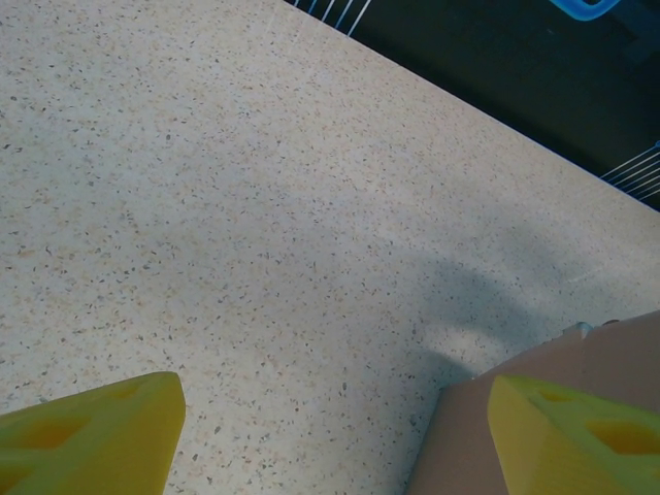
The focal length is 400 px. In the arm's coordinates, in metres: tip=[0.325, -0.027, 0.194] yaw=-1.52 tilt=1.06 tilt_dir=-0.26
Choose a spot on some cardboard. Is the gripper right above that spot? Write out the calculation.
Cardboard: at (611, 361)
Where the gripper would land: (185, 437)
Gap right in the picture ≈ 0.159 m
Gap up in the picture ≈ 0.031 m
Picture right, in the arm's axes = (cos(yaw), sin(yaw)) = (cos(-1.52), sin(-1.52)) = (0.051, -0.999)
Picture up, in the arm's axes = (-sin(yaw), cos(yaw)) = (0.999, 0.051)
Move = gap right * picture right + gap up * picture up = 0.159 * (0.051, -0.999) + 0.031 * (0.999, 0.051) = (0.039, -0.157) m
Target = tip + move = (0.325, -0.027) + (0.039, -0.157) = (0.364, -0.184) m
Distance to move = sqrt(0.039^2 + (-0.157)^2) = 0.162 m
Lined up (within 0.02 m)? 0.162 >= 0.02, so no
